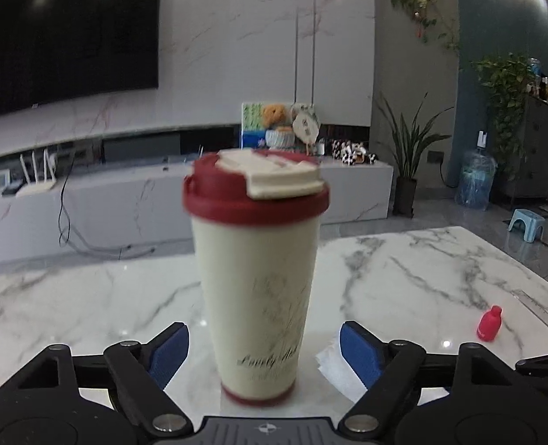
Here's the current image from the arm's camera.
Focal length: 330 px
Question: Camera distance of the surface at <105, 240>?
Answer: Looks like 1354mm.

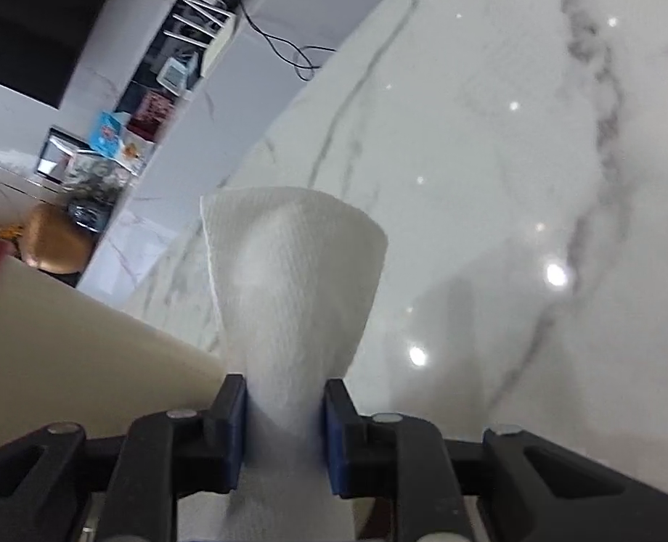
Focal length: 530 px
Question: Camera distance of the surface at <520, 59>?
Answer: Looks like 245mm.

